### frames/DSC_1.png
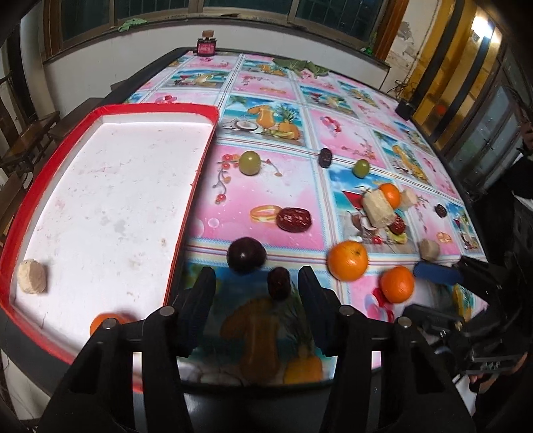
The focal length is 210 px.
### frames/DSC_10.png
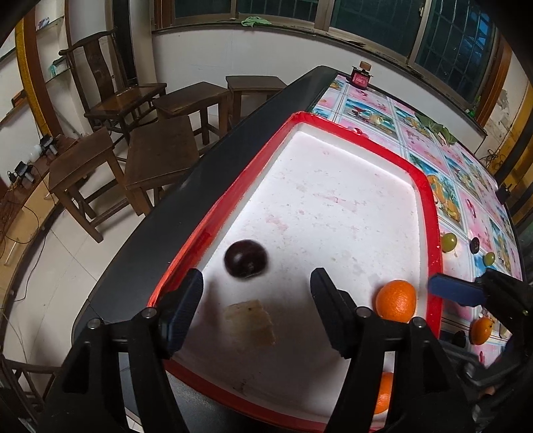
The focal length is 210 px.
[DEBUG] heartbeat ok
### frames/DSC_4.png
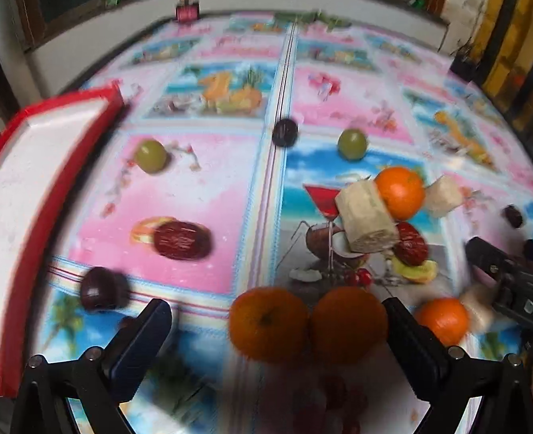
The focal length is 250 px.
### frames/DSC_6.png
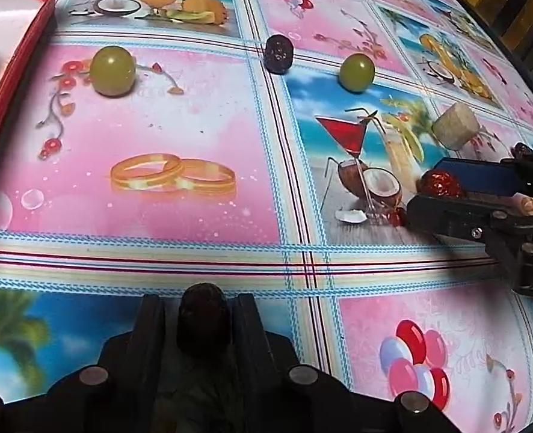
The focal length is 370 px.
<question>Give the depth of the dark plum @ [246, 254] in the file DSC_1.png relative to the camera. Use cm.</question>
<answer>14.6 centimeters</answer>
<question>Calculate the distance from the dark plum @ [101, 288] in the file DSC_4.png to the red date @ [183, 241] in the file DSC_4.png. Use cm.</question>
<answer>5.4 centimeters</answer>
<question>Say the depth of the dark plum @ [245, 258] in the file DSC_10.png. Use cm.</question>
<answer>13.5 centimeters</answer>
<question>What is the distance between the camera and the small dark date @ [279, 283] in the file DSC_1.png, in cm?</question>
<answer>14.6 centimeters</answer>
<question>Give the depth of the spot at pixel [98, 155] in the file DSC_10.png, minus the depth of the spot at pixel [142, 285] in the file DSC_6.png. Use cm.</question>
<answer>51.6 centimeters</answer>
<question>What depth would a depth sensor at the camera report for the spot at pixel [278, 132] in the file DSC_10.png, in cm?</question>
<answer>20.5 centimeters</answer>
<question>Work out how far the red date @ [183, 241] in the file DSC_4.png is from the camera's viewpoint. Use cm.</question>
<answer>12.4 centimeters</answer>
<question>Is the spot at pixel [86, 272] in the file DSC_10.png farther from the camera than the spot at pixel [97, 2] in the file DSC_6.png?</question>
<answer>Yes</answer>
